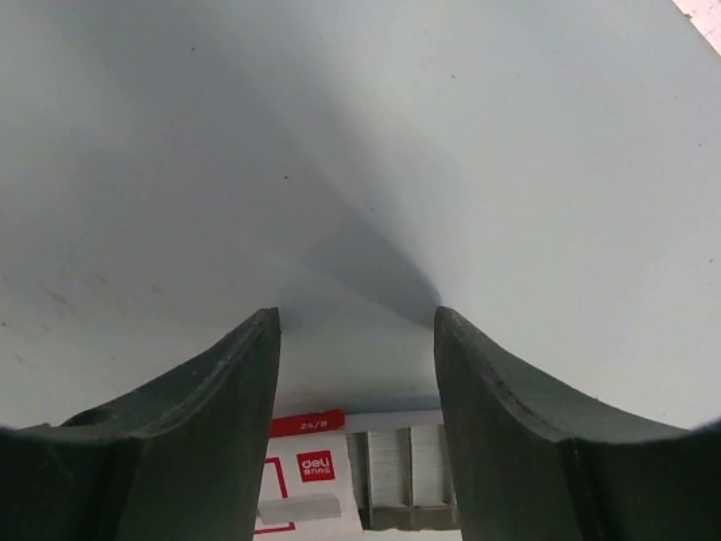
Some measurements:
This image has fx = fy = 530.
the spot at (x=383, y=359) depth (from camera):
0.157 metres
the spot at (x=441, y=452) distance to camera:
0.163 metres
range to the spot at (x=217, y=114):
0.134 metres
the spot at (x=394, y=511) farther than the spot at (x=146, y=34) by:
0.041 metres
